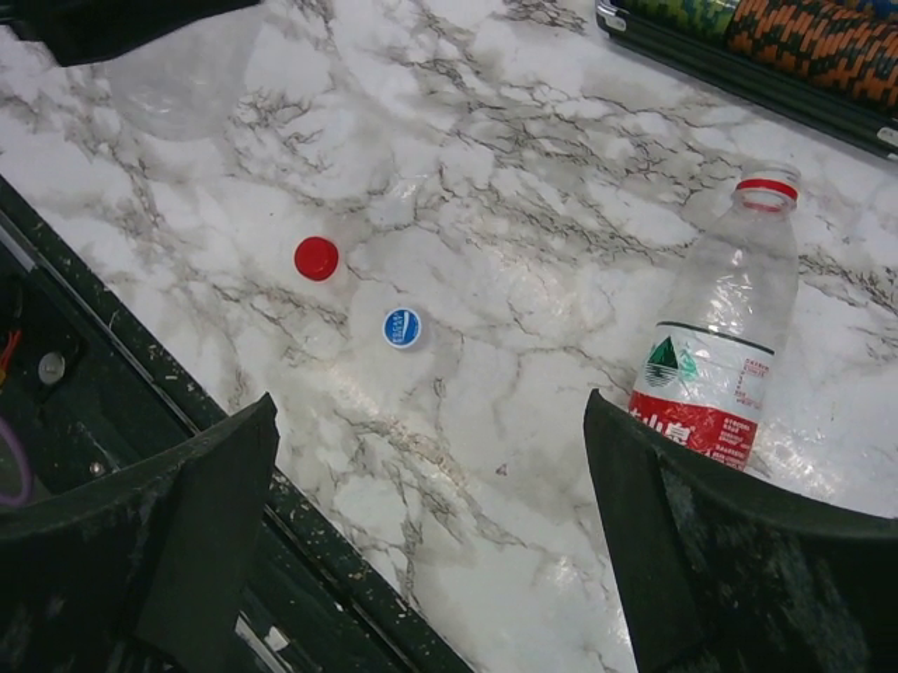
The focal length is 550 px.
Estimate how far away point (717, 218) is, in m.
0.336
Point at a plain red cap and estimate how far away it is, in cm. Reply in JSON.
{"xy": [316, 258], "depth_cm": 40.3}
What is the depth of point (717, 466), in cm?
9.6
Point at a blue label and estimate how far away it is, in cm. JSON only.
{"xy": [403, 323], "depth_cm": 37.1}
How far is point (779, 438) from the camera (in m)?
0.310
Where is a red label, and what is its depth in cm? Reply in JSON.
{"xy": [716, 433], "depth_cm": 26.5}
